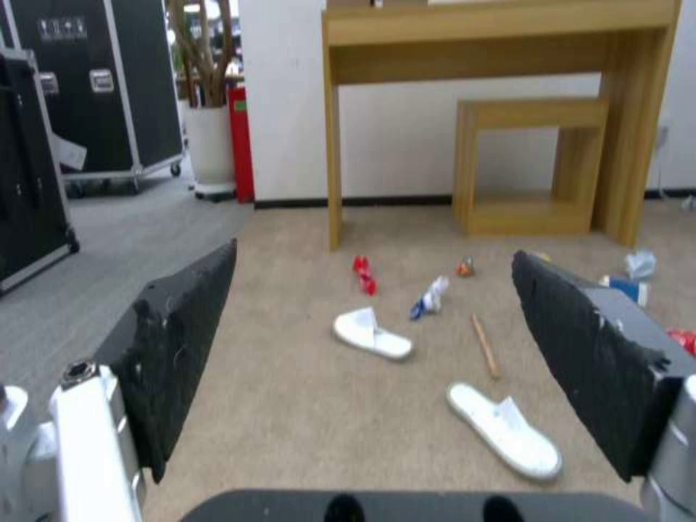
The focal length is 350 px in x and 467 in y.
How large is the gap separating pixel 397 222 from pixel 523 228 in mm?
644

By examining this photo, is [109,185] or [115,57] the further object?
[109,185]

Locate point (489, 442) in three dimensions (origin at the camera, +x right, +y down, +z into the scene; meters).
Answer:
(0.319, 0.298, 0.772)

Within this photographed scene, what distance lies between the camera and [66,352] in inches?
44.90

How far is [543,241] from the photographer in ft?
5.501

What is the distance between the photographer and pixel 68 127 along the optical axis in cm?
255.8

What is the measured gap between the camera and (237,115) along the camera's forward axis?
7.549 ft

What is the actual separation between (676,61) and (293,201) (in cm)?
228.8

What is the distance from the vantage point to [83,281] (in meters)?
1.566

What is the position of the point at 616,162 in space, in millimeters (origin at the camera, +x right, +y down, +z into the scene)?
(1268, -353, 1622)

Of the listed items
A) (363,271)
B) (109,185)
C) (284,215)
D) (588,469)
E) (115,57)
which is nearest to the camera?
(588,469)

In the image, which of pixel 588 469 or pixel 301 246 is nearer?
pixel 588 469

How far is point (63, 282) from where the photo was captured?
157.6 cm

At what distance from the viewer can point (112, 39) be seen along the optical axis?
2400mm

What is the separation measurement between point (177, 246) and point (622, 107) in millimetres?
2216

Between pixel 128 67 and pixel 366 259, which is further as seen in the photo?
pixel 128 67

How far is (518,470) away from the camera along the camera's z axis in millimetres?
723

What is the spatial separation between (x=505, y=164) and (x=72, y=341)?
7.349ft

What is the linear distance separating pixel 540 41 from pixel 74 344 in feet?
7.181

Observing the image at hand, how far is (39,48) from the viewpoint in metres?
2.431

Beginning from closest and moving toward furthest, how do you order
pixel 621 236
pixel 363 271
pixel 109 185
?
pixel 363 271 < pixel 621 236 < pixel 109 185

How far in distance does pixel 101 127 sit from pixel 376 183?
6.727 feet

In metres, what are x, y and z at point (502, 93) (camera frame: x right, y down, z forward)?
(0.931, -0.757, 2.068)
